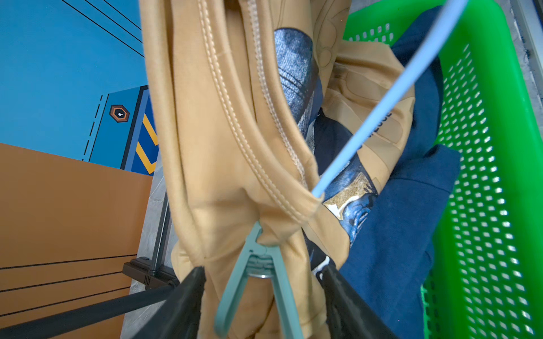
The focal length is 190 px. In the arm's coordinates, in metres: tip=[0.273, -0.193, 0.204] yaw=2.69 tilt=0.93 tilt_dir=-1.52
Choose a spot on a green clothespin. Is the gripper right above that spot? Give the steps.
Green clothespin: pixel (255, 261)
Going straight down, the gripper lands at: (266, 273)
Error right in the picture ≈ 0.000 m
Error up in the picture ≈ 0.007 m
Picture right, in the arm's axes = (cos(yaw), sin(yaw)) = (cos(2.69), sin(2.69)) = (-0.900, 0.436)
Picture up, in the arm's axes = (-sin(yaw), cos(yaw)) = (-0.436, -0.900)
Move = error right × picture right + error up × picture up = 0.000 × (-0.900, 0.436) + 0.007 × (-0.436, -0.900) = (-0.003, -0.006) m
Target = tip + move = (0.273, -0.193) + (-0.003, -0.006) = (0.270, -0.199) m
Length of the move = √((-0.003)² + (-0.006)²) = 0.007 m
Lined up (within 0.02 m)? 0.007 < 0.02, so yes
